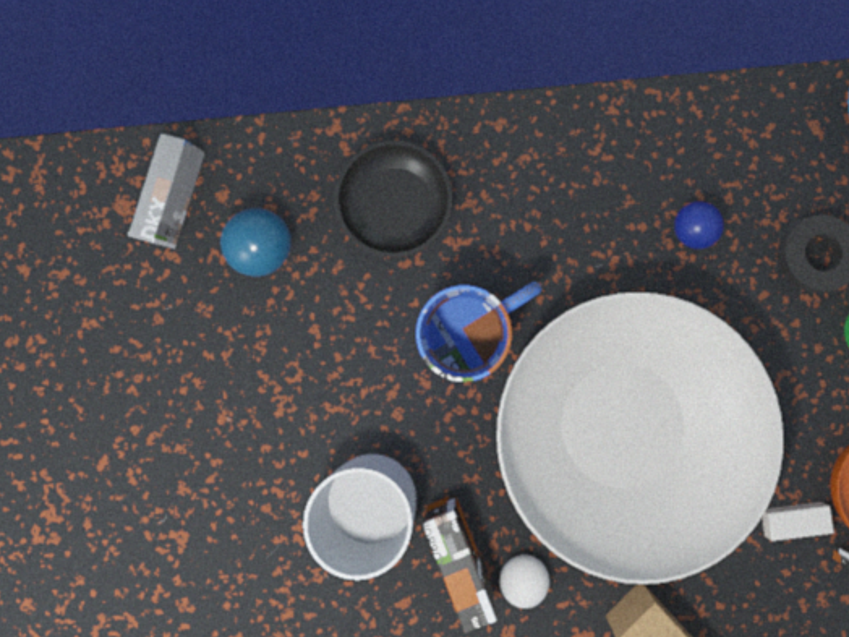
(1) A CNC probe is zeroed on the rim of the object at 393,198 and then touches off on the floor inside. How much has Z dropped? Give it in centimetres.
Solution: 2.2
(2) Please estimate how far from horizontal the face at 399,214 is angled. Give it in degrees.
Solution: 0
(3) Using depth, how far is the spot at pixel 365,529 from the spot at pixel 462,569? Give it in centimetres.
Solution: 10.5
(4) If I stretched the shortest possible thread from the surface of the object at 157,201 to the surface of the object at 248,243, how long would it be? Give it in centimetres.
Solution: 4.6
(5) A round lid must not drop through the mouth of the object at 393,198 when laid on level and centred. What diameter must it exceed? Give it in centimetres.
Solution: 9.2
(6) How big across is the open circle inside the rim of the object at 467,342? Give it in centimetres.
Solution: 6.6
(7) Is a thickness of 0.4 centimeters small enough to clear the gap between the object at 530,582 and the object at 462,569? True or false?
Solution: true
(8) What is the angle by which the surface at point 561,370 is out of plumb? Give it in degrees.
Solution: 58
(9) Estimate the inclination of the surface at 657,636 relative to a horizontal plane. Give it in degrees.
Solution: 0
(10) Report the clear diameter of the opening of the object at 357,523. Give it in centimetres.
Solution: 7.5
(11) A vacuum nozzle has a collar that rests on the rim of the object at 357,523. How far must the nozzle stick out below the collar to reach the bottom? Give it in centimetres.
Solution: 8.2
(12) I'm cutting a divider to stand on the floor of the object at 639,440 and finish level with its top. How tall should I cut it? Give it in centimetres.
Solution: 6.8
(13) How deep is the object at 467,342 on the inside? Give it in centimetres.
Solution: 8.5
